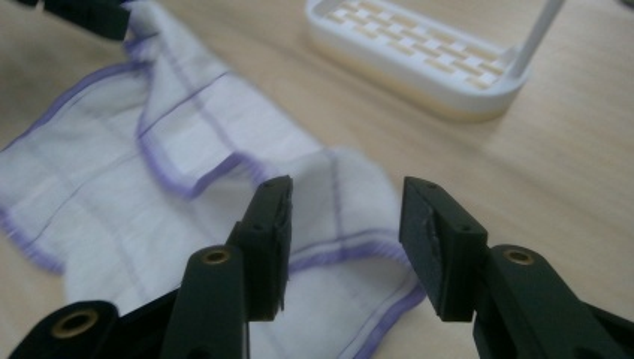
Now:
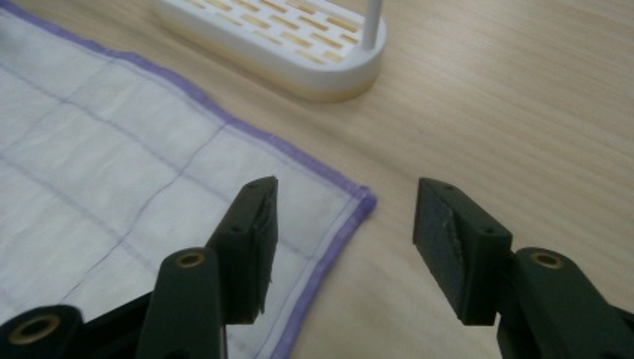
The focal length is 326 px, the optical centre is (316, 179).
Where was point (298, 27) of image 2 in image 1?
[439, 55]
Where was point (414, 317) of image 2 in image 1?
hidden
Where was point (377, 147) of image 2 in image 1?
[517, 165]
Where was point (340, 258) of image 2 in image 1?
hidden
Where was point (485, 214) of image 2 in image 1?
on the gripper
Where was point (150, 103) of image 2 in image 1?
[309, 113]
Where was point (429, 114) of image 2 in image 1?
[565, 139]
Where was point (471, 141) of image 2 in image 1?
[610, 166]
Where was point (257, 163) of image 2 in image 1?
[409, 171]
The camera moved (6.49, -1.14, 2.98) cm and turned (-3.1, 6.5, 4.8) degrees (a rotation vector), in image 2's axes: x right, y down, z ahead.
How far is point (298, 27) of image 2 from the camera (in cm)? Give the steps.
Match in image 1: (439, 55)
Lens distortion: small
Corrected for the turn = (439, 55) rotated by (3.1, -6.5, -4.8) degrees = (389, 31)
Shift in x = 389 - 298 = 91 px
Pixels from centre = 389 - 316 = 73 px
Depth = (focal length * move right - pixels from centre * move ahead) / shift = (326 * 6.49 - 73 * 2.98) / 91 = (2115.74 - 217.54) / 91 = 1898.2 / 91 = 20.9 cm
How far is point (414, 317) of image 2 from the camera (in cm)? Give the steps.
Match in image 1: hidden, so can't triangulate
Depth by eye: about 14.1 cm
